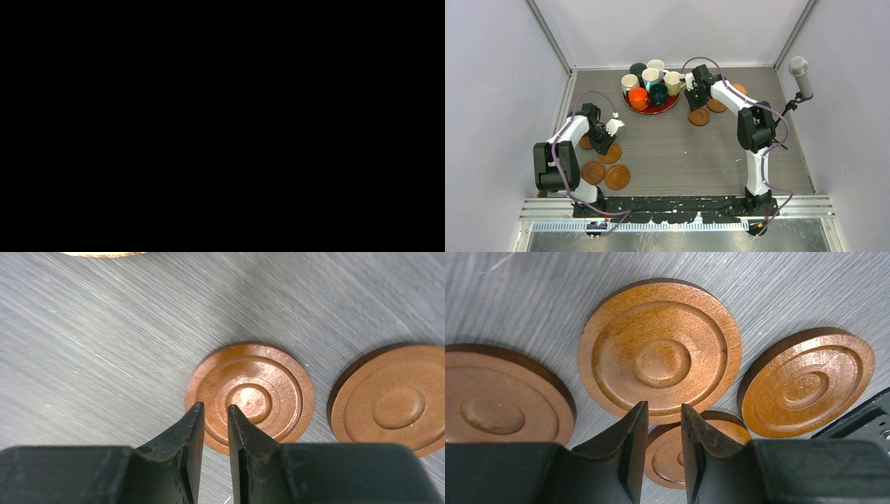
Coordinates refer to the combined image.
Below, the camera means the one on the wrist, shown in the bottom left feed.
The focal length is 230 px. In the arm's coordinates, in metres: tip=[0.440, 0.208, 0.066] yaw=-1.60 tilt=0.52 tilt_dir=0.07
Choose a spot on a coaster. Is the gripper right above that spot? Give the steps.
Coaster: at (252, 396)
Spot straight below the gripper: (218, 384)
Gap right in the picture ~ 0.028 m
Gap up in the picture ~ -0.012 m
Picture right, in the arm's axes = (cos(yaw), sin(yaw)) = (cos(-1.60), sin(-1.60)) = (-0.029, -1.000)
Picture up, in the arm's axes = (-sin(yaw), cos(yaw)) = (1.000, -0.029)
Move = gap right * picture right + gap up * picture up = 0.028 * (-0.029, -1.000) + (-0.012) * (1.000, -0.029) = (-0.013, -0.028) m
Goal = tip + move = (0.440, 0.208) + (-0.013, -0.028) = (0.427, 0.180) m
Distance to move = sqrt((-0.013)**2 + (-0.028)**2) = 0.031 m
Lined up (within 0.02 m)? 0.031 >= 0.02, so no
